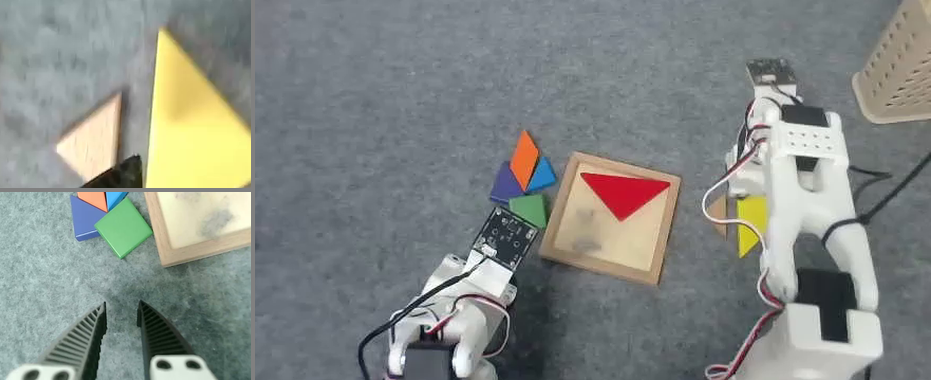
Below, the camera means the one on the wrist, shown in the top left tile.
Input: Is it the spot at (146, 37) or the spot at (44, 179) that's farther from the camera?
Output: The spot at (44, 179)
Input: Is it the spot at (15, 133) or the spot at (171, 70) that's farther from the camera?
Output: The spot at (15, 133)
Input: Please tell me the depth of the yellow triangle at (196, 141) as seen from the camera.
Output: 14.5 cm
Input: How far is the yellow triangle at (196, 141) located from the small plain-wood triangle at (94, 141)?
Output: 4.0 cm
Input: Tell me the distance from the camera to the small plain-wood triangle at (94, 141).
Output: 15.3 cm
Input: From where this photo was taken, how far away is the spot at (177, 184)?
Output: 15.1 cm
